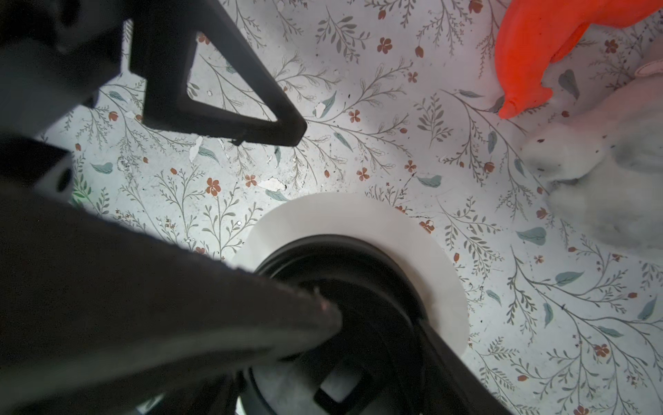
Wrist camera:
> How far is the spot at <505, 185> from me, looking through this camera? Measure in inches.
10.6
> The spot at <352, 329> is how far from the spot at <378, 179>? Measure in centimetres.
20.7
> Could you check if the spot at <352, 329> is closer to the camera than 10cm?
Yep
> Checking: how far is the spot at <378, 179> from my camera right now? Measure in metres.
0.271
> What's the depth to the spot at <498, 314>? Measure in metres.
0.285
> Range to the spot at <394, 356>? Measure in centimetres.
8.1
